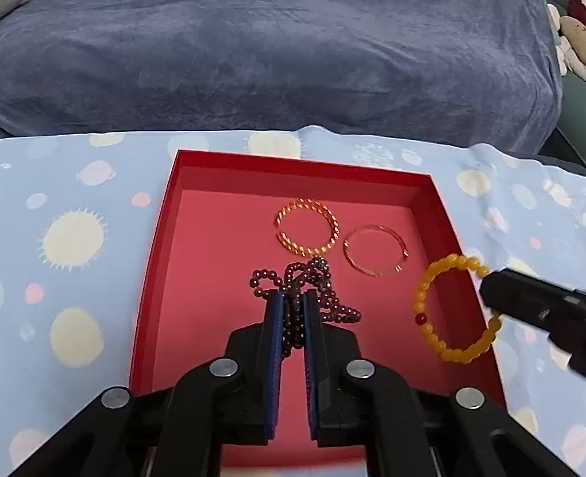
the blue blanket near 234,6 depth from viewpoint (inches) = 28.8
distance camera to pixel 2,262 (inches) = 9.4
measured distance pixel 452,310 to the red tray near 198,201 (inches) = 9.6
